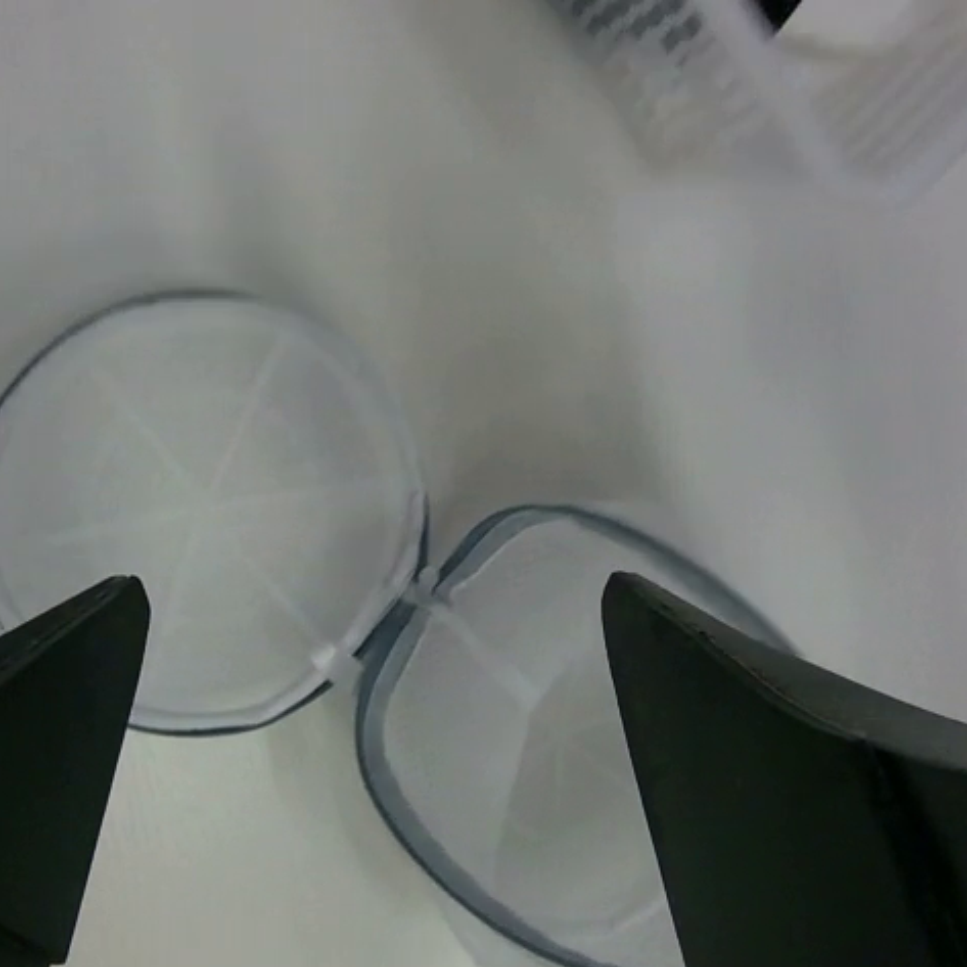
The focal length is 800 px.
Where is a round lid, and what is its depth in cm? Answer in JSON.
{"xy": [203, 444], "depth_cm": 30.4}
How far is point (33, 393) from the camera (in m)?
0.283
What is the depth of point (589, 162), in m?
0.353
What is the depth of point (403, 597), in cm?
32.4
